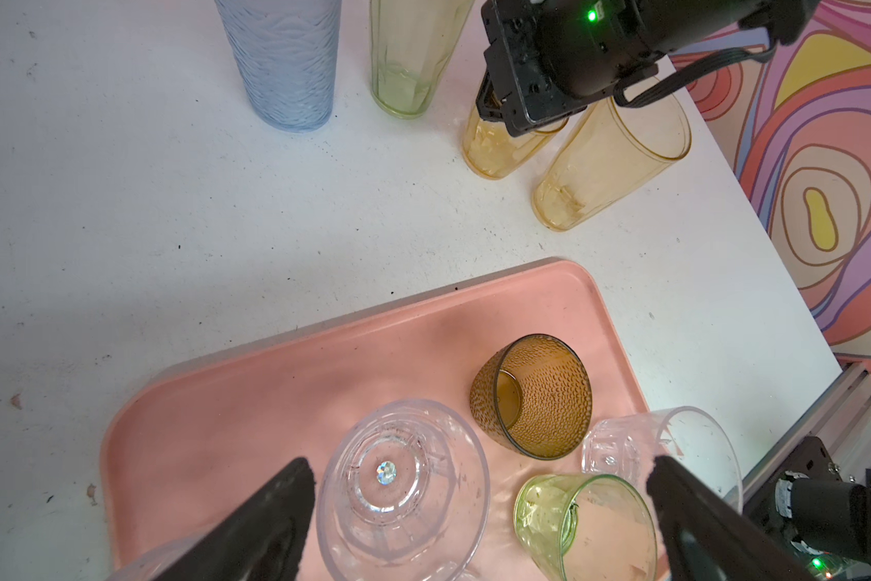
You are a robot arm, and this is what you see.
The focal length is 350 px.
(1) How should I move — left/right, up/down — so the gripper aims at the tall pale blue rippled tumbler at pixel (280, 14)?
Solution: left: 118 millimetres / up: 128 millimetres
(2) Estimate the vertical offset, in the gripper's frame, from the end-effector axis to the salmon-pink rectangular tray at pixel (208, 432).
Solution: down: 88 millimetres
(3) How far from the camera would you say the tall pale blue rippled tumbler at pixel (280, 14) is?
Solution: 209 millimetres
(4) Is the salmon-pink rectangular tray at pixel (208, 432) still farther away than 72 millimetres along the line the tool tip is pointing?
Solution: yes
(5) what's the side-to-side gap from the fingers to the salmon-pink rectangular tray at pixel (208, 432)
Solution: left: 169 millimetres
